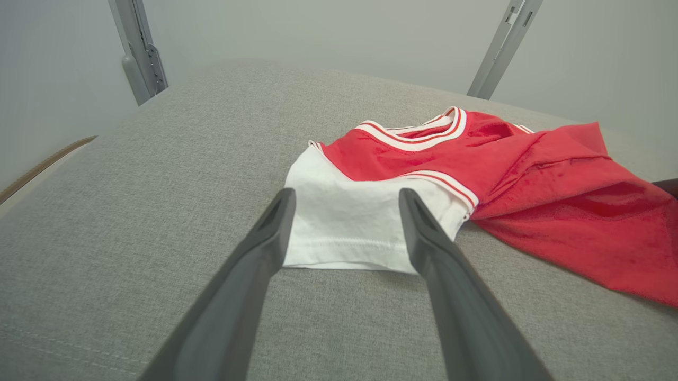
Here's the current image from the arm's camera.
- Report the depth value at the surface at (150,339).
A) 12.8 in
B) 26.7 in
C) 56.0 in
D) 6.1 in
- D
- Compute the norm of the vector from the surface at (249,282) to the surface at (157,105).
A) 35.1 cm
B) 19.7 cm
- A
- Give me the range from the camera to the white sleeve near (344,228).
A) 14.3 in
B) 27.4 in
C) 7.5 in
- C
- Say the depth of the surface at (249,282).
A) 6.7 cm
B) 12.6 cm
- A
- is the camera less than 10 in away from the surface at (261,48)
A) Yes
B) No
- B
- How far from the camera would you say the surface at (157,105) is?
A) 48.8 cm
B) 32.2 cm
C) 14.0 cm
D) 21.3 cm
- B
